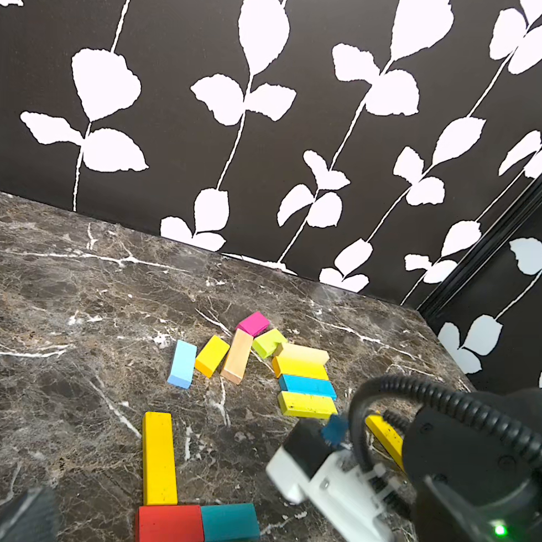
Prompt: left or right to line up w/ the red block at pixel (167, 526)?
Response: left

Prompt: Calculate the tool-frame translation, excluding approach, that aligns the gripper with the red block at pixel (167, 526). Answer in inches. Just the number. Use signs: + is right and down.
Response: -2.2, 9.5

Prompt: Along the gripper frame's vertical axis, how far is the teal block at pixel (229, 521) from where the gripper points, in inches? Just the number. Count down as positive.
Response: 10.3

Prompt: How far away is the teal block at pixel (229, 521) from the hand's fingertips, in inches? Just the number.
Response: 12.2

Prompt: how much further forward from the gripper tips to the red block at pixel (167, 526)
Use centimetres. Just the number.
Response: 14.6

